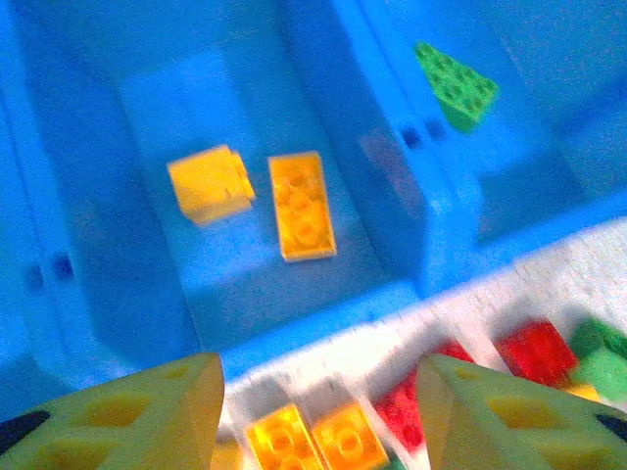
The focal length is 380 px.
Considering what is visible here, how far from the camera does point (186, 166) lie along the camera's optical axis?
0.227 metres

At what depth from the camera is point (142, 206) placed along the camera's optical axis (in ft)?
0.770

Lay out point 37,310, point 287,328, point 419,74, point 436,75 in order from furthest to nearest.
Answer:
point 436,75 → point 287,328 → point 419,74 → point 37,310

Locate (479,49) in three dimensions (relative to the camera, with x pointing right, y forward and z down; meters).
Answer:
(0.124, 0.282, -0.138)

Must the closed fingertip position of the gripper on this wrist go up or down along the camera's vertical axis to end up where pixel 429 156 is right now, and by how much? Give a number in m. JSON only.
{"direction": "up", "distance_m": 0.065}

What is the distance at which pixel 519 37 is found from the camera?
267 mm

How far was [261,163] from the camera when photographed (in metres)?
0.262

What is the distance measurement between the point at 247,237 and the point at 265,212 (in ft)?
0.067

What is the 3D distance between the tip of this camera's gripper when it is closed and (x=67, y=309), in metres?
0.100

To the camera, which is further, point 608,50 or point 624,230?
point 624,230

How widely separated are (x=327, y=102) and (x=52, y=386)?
0.244 metres

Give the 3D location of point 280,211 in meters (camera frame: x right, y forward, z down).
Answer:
(-0.020, 0.236, -0.015)

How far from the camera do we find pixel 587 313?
24.7 cm

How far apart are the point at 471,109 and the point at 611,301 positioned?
0.515 feet

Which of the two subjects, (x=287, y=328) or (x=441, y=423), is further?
(x=287, y=328)

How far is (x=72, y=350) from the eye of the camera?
5.24 inches

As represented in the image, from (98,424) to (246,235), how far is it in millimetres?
188

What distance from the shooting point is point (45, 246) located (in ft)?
0.461

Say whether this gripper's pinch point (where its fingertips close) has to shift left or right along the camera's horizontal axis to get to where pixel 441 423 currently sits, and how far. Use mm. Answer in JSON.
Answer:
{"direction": "right", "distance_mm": 24}

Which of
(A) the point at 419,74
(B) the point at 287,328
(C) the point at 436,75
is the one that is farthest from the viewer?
(C) the point at 436,75

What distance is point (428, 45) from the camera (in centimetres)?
26.0

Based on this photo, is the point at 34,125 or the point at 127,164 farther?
the point at 127,164

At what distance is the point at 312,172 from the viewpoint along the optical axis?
0.239 meters

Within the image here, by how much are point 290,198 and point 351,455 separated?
6.00 inches

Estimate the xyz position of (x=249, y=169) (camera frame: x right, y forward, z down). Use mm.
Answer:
(-44, 261, -44)

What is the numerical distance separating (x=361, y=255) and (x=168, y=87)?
0.182m

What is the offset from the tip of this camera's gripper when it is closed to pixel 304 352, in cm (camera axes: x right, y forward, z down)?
(-0.7, 14.8, 4.0)
